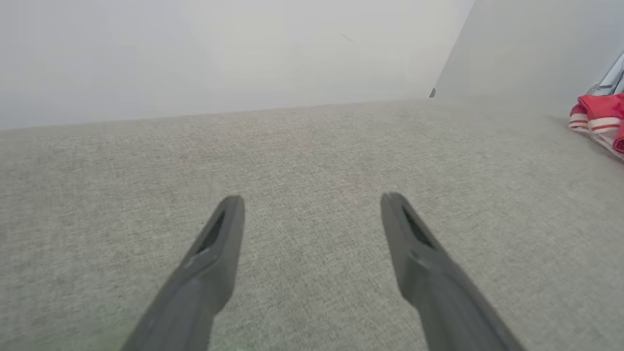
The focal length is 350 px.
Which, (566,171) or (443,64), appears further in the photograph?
(443,64)

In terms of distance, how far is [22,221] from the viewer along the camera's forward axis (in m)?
0.15

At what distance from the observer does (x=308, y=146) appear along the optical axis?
0.23 meters

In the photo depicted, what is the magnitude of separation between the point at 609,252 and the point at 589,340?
0.08m

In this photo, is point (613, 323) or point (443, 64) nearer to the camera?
point (613, 323)

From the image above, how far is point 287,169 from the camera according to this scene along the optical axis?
0.677ft

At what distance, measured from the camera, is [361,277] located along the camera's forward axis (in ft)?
0.52

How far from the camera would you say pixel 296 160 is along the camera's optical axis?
216 millimetres

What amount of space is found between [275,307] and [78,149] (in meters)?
0.14

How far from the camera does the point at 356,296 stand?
5.91 inches

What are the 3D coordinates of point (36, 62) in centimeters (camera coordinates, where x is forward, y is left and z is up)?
(28.6, 24.3, 9.9)

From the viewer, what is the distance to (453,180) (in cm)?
23.7

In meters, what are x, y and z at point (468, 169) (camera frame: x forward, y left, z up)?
(0.253, -0.114, 0.004)

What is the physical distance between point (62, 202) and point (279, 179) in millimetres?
106

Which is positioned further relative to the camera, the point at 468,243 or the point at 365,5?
the point at 365,5

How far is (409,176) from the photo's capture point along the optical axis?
228 mm

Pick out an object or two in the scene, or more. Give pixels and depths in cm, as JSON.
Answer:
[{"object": "pale wall", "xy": [147, 2], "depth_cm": 29.9}]

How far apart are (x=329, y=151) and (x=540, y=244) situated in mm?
137
